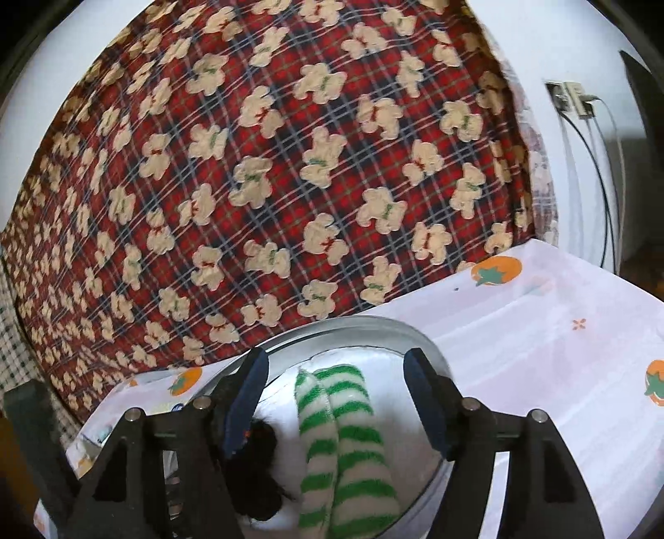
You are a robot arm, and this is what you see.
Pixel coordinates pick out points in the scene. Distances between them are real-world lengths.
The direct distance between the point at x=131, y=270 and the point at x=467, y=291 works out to 56.4 cm.
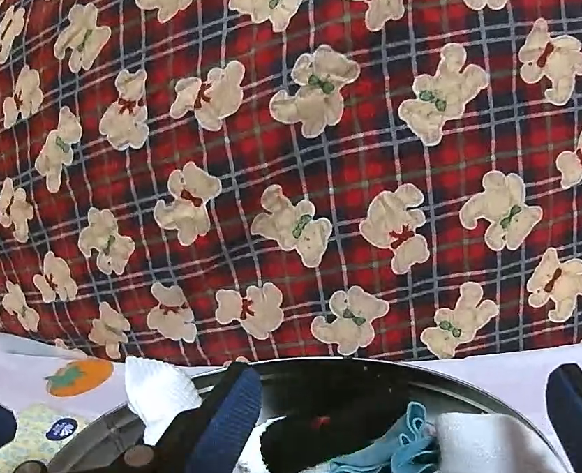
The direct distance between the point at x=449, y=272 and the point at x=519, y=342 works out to 10.8 cm.
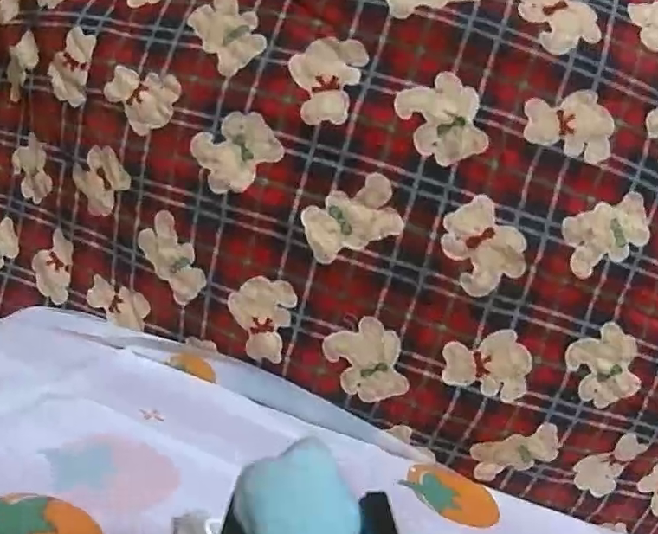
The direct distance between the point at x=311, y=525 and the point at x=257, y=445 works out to 29.7 cm.
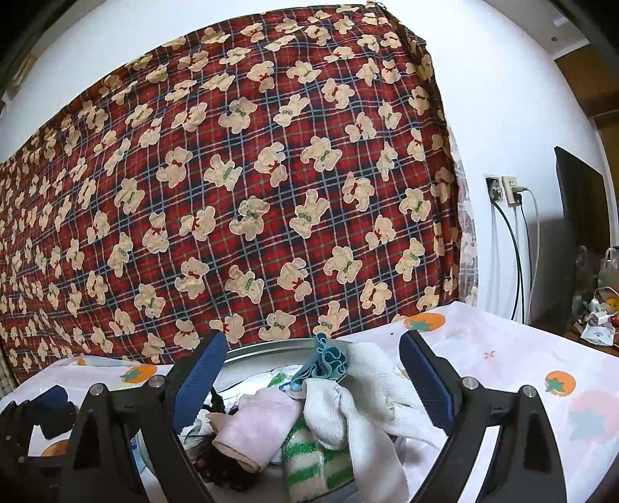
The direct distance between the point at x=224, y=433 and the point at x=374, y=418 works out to 10.2 cm.
